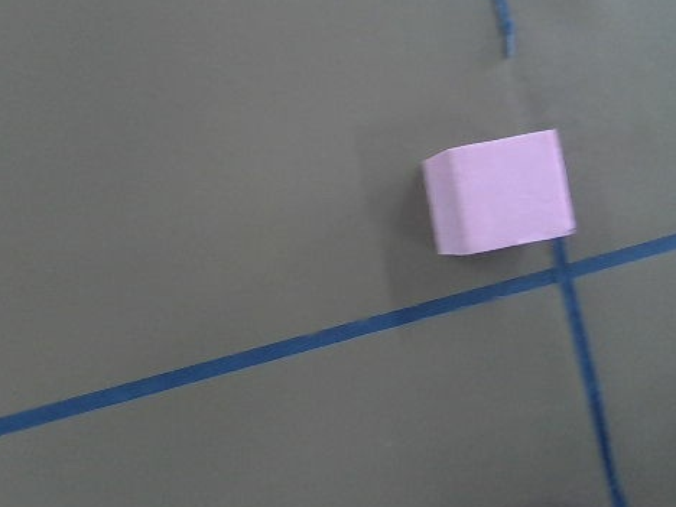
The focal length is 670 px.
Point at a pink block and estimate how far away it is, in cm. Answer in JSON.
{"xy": [499, 194], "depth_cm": 36.9}
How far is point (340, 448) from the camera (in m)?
0.402
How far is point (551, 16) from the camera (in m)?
0.446
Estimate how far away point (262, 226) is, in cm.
40.9
